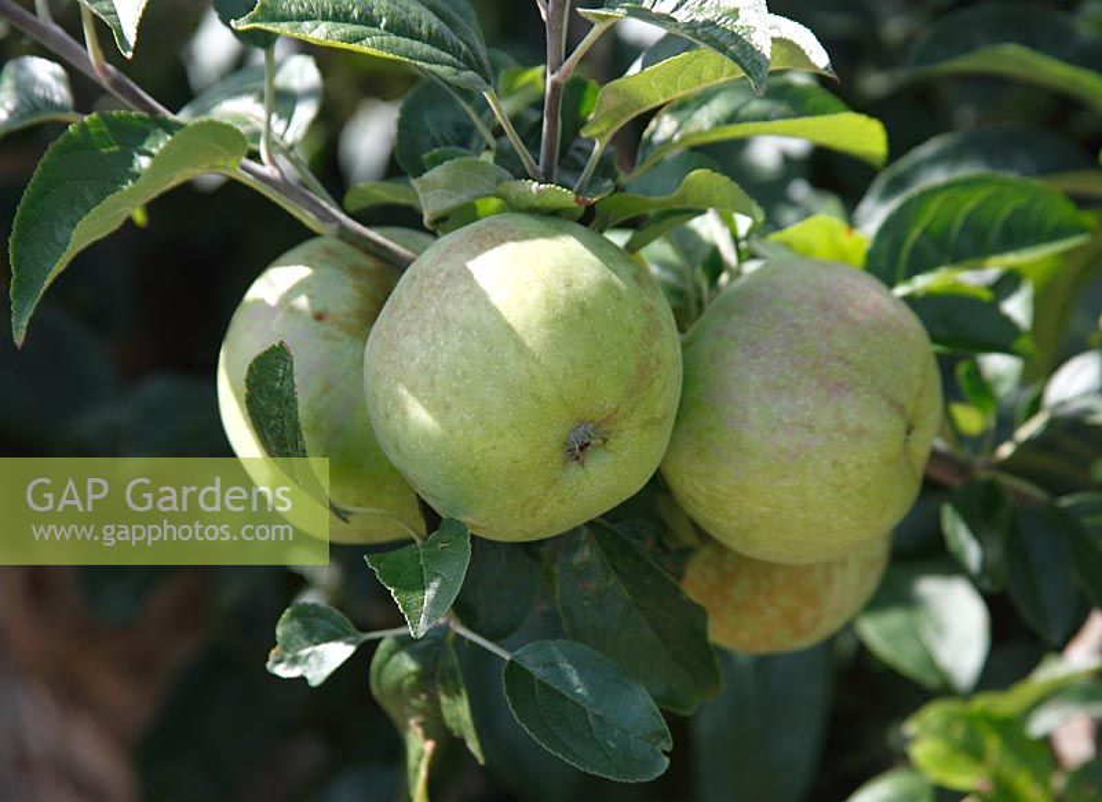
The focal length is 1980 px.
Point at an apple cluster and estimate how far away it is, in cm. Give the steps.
Pixel: (610, 407)
Opposite edges: (230, 330), (919, 467)
Size in pixels = √((919 − 230)² + (467 − 330)²) = 702 px
Real size ≈ 17.8 cm
Distance from the camera = focal length × real size ÷ size in pixels = 1980 × 17.8 ÷ 702 = 50.2 cm
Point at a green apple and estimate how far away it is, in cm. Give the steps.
Pixel: (524, 375)
Opposite edges: (507, 538), (540, 218)
Size in pixels = √((540 − 507)² + (538 − 218)²) = 322 px
Real size ≈ 7.4 cm
Distance from the camera = focal length × real size ÷ size in pixels = 1980 × 7.4 ÷ 322 = 45.5 cm
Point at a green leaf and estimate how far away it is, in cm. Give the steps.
Pixel: (763, 121)
Opposite edges: (648, 127), (882, 124)
Size in pixels = √((882 − 648)² + (127 − 124)²) = 234 px
Real size ≈ 6.4 cm
Distance from the camera = focal length × real size ÷ size in pixels = 1980 × 6.4 ÷ 234 = 54.2 cm
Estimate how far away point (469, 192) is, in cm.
48.9
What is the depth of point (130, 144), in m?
0.49
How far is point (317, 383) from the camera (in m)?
0.49
